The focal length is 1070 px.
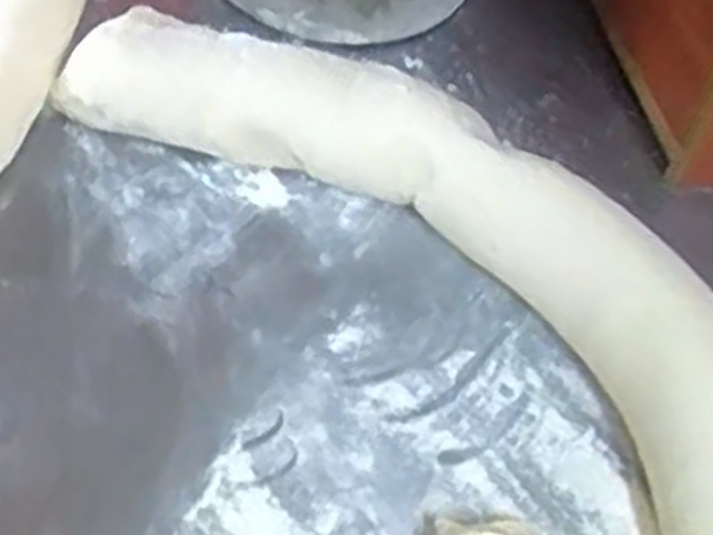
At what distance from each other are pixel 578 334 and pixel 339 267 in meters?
0.135

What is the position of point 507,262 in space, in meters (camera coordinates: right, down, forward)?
(0.083, -0.004, 0.599)

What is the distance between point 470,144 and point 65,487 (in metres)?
0.275

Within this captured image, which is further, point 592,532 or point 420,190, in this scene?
point 420,190

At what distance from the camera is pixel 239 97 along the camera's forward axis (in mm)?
611

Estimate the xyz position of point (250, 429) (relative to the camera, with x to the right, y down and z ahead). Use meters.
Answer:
(-0.053, 0.079, 0.539)

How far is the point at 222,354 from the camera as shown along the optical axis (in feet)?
1.841

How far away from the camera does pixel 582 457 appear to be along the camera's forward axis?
56.0 cm

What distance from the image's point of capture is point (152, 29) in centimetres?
63.0

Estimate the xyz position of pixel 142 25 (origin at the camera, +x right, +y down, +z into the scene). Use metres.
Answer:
(-0.130, -0.146, 0.631)

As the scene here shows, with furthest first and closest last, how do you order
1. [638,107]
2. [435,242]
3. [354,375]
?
[638,107], [435,242], [354,375]

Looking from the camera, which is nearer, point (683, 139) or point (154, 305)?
point (154, 305)

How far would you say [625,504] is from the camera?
546 millimetres

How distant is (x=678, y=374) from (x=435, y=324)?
0.130 meters

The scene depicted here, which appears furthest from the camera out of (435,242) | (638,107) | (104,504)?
(638,107)

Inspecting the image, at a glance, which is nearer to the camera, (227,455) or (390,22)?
(227,455)

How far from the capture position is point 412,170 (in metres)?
0.603

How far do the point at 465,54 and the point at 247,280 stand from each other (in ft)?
0.803

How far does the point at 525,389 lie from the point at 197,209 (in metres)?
0.208

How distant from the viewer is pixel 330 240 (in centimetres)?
61.7

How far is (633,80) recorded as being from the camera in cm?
69.2

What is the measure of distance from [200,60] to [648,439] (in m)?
0.320

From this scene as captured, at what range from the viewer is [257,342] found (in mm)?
567
